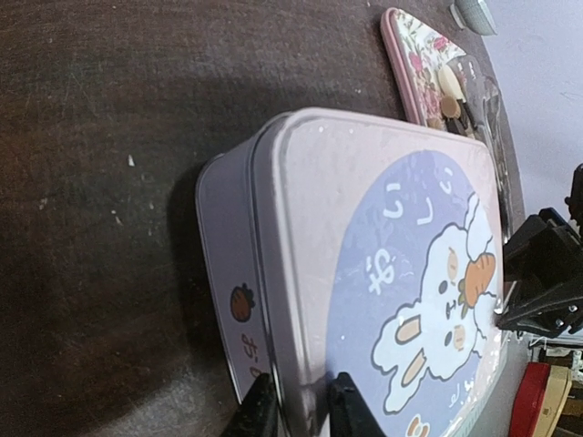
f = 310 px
From the camera's view, the hand is located, with respect to the lilac rabbit-printed tin at x=351, y=225, on the left.
Looking at the image, the lilac rabbit-printed tin at x=351, y=225 is positioned relative to the pink floral tray at x=417, y=49 in this vertical direction: down.
The pink floral tray at x=417, y=49 is, relative to the gripper in this image, on the right.
the depth move for the pink floral tray at x=417, y=49 to reach the lilac rabbit-printed tin at x=351, y=225, relative to the camera, is closer
